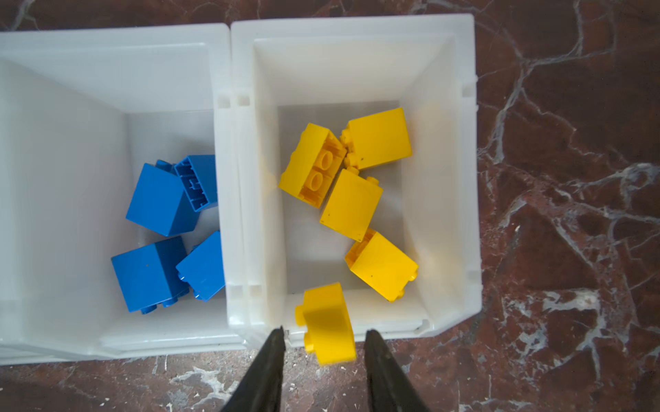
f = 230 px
Would a left-to-right scan of this photo reach the blue lego at [152, 285] before the small yellow plastic brick at [381, 265]?
(a) yes (b) no
(a)
Suppose a detector swapped the horizontal pixel positions of the marble at [558, 346] and the small yellow plastic brick at [381, 265], with x growing rightward. Would the x-value it gives the small yellow plastic brick at [381, 265] be too small or too large?
(a) too large (b) too small
(a)
Which edge of the blue lego at [152, 285], left or right as the camera sees it, should a person grab to hold it at the end farthest from the gripper?
(a) left (b) right
(a)
As the wrist camera sees it, which direction, left or right, brings the gripper toward contact with the marble at [558, 346]?
(a) left (b) right
(b)
